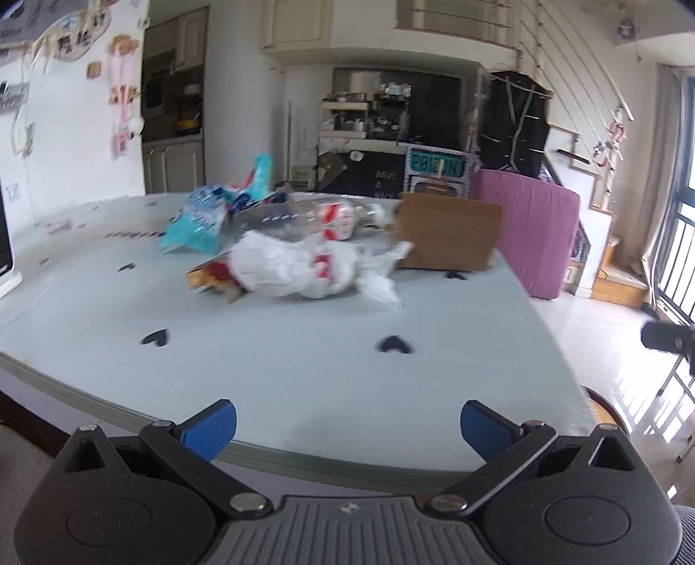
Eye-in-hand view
Is pixel (227, 151) farther from the camera than pixel (120, 344), or is it the other way around?
pixel (227, 151)
Say the depth of pixel (313, 179). (in millimetres)
2470mm
Which is at a greater distance from the camera, pixel (395, 161) or pixel (460, 203)?
pixel (395, 161)
